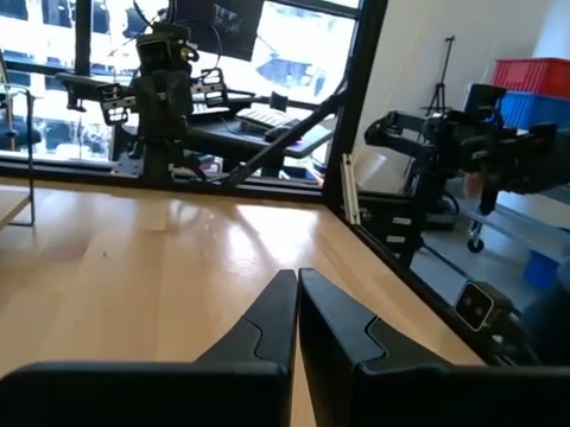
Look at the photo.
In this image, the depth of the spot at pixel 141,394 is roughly 3 centimeters.
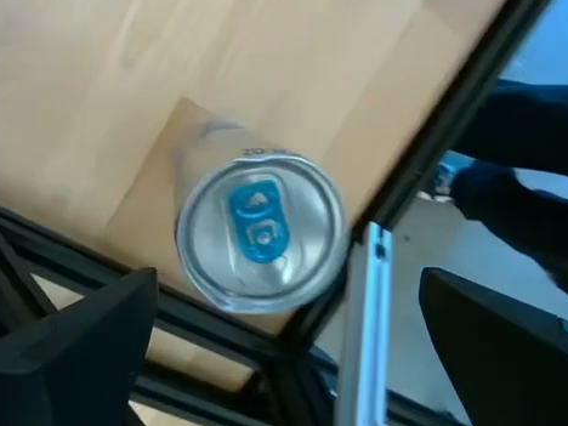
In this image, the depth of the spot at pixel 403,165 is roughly 28 centimeters.
